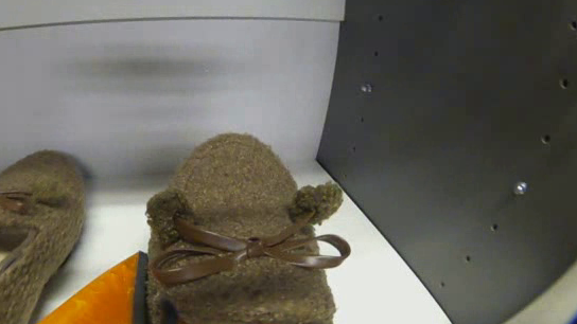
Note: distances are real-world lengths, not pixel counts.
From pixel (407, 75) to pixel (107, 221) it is 9.8 inches.
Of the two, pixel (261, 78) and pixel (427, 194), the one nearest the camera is pixel (427, 194).
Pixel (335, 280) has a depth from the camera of 9.1 inches.
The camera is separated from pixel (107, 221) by 9.3 inches.
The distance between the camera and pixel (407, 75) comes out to 8.9 inches.
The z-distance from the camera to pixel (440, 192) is 8.3 inches.
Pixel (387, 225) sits 10.4 inches from the camera.
